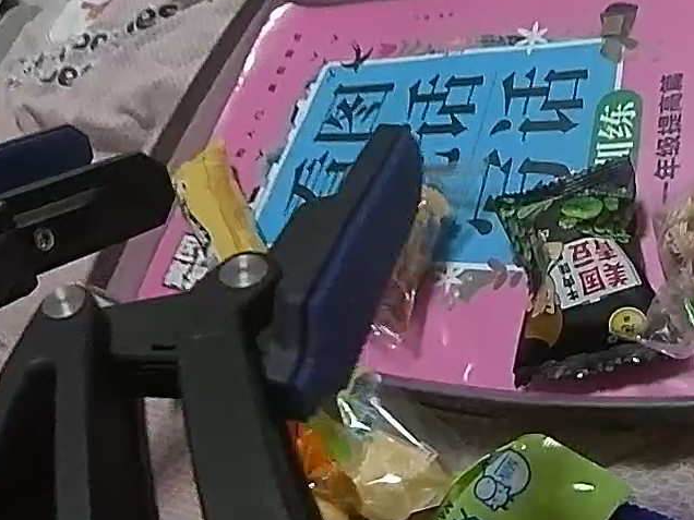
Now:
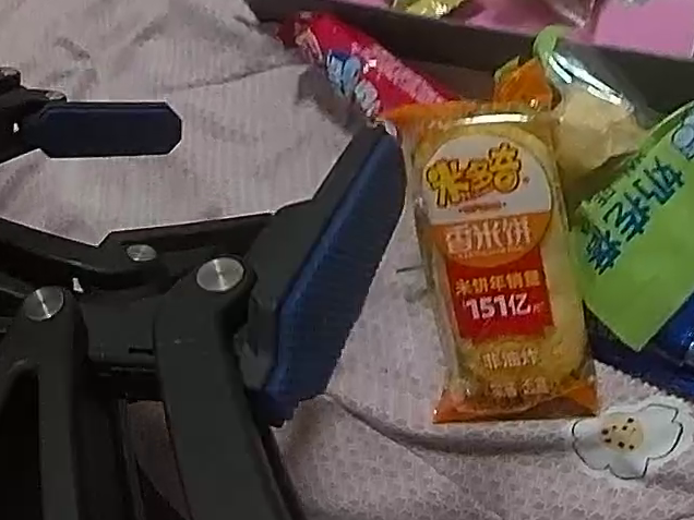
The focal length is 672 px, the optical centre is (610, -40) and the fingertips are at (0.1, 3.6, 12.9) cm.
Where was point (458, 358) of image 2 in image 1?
out of view
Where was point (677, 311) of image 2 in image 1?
out of view
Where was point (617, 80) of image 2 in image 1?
[421, 422]
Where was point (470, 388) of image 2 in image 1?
out of view
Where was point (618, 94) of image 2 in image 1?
[420, 439]
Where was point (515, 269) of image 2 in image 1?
out of view
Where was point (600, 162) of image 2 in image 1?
[405, 517]
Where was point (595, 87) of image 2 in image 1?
[396, 434]
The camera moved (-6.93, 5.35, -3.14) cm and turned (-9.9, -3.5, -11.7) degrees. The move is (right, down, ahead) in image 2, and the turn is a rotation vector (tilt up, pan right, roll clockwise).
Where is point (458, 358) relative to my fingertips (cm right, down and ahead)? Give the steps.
Match in image 1: out of view, so can't triangulate
Depth by eye ≈ 15.6 cm
Right of the camera ≈ -4.1 cm
Down from the camera ≈ 10.8 cm
Offset = (right, down, depth) − fingertips = (-4.1, 10.8, 15.6) − (0.1, 3.6, 12.9) = (-4.2, 7.2, 2.7) cm
Between the fingers? no
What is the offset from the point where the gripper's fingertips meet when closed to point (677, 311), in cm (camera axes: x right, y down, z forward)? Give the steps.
Match in image 1: out of view, so can't triangulate
Depth by eye ≈ 16.5 cm
Right of the camera ≈ 1.8 cm
Down from the camera ≈ 9.6 cm
Offset = (right, down, depth) − fingertips = (1.8, 9.6, 16.5) − (0.1, 3.6, 12.9) = (1.7, 6.0, 3.6) cm
Between the fingers? no
